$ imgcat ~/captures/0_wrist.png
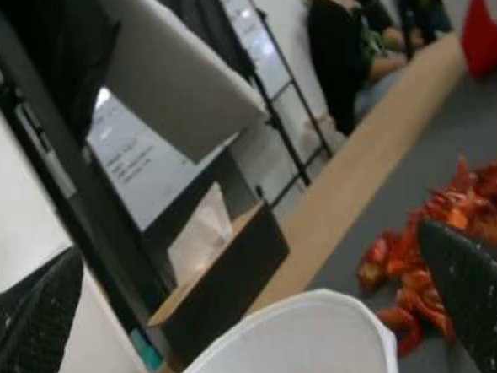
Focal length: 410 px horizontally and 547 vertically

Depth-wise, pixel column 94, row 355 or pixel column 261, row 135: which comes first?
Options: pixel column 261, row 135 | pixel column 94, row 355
pixel column 94, row 355
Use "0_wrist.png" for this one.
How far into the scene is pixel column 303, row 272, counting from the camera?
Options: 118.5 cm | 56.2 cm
56.2 cm
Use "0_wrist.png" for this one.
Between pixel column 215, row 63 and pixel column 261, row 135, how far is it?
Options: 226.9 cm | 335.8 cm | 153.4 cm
226.9 cm
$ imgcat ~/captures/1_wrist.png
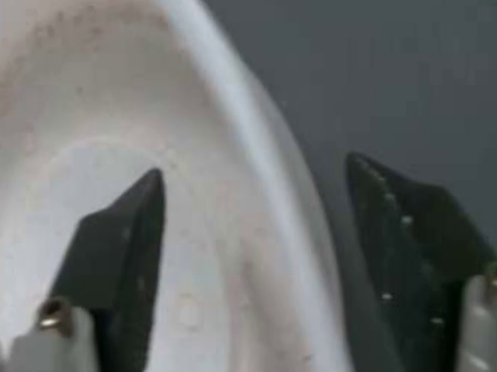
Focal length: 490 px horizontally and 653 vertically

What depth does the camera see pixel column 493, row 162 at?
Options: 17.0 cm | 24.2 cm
17.0 cm
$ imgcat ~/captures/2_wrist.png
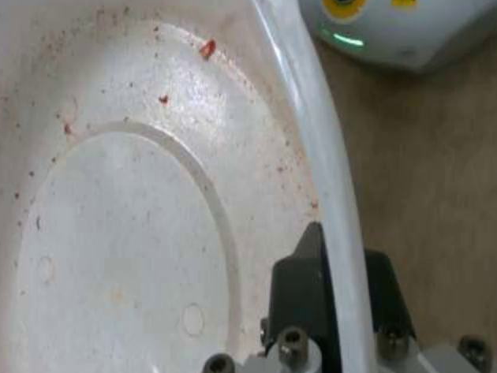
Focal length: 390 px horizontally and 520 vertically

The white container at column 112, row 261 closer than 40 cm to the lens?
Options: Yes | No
Yes
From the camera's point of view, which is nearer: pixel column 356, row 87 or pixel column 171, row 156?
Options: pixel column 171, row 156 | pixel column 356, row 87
pixel column 171, row 156
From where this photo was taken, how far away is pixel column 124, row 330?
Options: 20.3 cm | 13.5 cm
20.3 cm
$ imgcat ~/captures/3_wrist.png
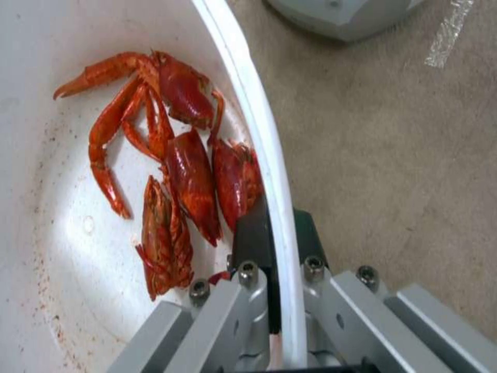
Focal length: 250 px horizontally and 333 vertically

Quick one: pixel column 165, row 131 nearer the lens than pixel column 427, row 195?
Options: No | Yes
Yes
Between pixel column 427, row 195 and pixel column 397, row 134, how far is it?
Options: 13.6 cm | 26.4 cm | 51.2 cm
13.6 cm
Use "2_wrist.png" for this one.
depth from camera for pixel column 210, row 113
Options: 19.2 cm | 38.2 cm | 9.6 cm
19.2 cm
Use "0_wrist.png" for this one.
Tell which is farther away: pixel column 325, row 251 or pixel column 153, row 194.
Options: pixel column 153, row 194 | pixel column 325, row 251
pixel column 153, row 194
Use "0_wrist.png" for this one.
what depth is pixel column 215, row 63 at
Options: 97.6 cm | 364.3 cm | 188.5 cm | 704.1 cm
97.6 cm
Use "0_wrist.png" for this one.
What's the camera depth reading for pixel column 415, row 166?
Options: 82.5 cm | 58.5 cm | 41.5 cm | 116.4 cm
58.5 cm
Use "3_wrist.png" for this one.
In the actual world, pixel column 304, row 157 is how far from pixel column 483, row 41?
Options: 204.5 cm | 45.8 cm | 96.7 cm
45.8 cm
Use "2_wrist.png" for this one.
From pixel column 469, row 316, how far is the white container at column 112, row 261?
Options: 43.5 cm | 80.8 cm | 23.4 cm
80.8 cm
